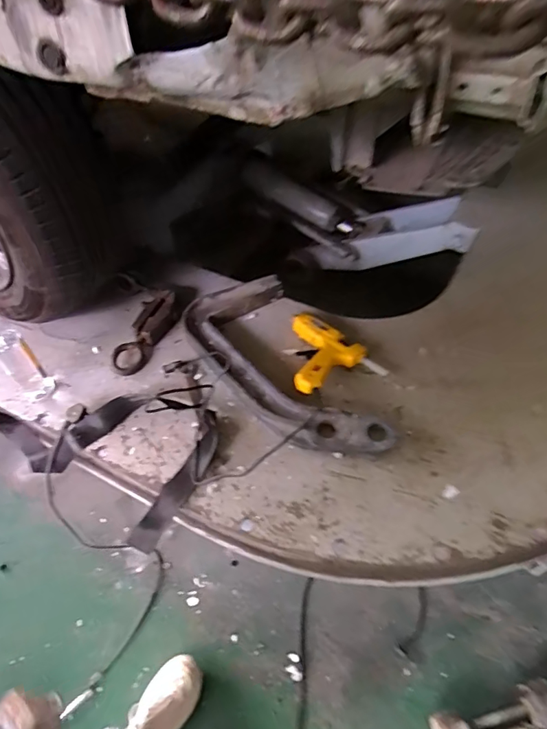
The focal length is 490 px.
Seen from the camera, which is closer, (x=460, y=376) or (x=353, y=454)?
(x=353, y=454)

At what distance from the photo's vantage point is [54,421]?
915 mm

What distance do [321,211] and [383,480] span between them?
87.5 centimetres

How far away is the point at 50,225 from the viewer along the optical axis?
2.438 ft

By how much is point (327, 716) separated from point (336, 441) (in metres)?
0.662

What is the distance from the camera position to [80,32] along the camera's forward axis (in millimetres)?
497

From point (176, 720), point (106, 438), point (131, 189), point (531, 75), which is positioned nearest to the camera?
point (531, 75)

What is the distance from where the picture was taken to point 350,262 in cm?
143.6

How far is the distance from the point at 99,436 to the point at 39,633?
0.639m

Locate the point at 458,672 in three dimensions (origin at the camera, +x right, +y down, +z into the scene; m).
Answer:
(0.404, 0.675, 1.068)

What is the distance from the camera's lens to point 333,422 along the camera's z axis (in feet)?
2.747

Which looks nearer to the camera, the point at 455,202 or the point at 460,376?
the point at 460,376

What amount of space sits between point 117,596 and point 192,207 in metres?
1.096

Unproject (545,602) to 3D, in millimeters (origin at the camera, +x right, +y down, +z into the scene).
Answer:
(658, 577, 1183)

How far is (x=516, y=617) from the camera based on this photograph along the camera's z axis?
1137mm

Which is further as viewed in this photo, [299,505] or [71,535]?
[71,535]

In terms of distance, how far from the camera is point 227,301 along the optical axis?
1023mm

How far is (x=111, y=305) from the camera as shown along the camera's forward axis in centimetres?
108.7

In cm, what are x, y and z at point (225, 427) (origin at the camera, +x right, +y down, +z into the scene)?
(-8.7, 11.3, 88.1)

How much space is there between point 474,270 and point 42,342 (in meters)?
0.905

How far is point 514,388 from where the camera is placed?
880mm

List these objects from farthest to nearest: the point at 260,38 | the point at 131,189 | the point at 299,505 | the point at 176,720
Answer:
the point at 131,189
the point at 176,720
the point at 299,505
the point at 260,38

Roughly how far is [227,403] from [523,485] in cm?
51.6
